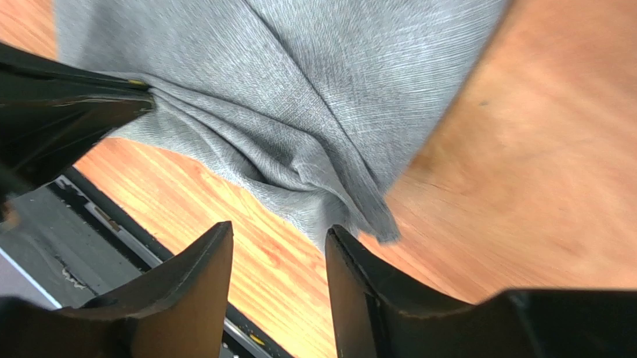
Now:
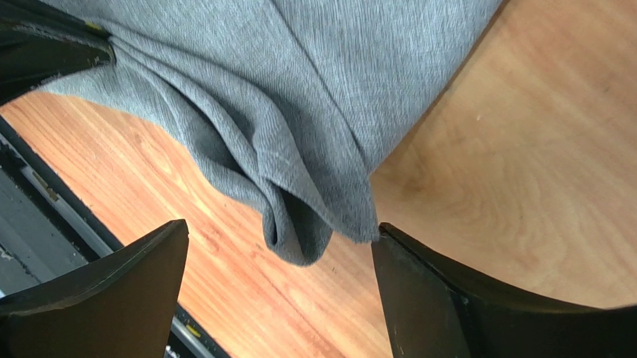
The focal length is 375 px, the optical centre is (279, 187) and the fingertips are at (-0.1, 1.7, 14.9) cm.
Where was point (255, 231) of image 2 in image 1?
[311, 242]
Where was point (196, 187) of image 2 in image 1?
[254, 209]
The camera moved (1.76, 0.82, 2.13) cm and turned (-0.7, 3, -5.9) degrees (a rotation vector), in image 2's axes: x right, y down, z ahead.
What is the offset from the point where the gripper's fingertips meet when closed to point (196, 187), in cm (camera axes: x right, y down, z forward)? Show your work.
In image 1: (254, 209)
Lens distortion: small
Corrected for the turn = (254, 209) rotated by (0.7, -3, 5.9) degrees = (232, 201)
Parallax in x = 232 - 196 = 36 px
Pixels from centre = 232 - 279 = -47 px
Depth = (focal length * move right - pixels from centre * move ahead) / parallax = (375 * 1.76 - (-47) * 2.13) / 36 = (660 - (-100.11)) / 36 = 760.11 / 36 = 21.1 cm
Right of the camera = (x - centre x) * depth / focal length = (196 - 279) * 21.1 / 375 = -4.7 cm
Down from the camera = (y - centre y) * depth / focal length = (187 - 187) * 21.1 / 375 = 0.0 cm
From the fingertips = (right, down, depth) - fingertips = (-4.7, 0.0, 21.1) - (-0.1, 1.7, 14.9) = (-4.6, -1.7, 6.2) cm
Is that point where the fingertips would close? no
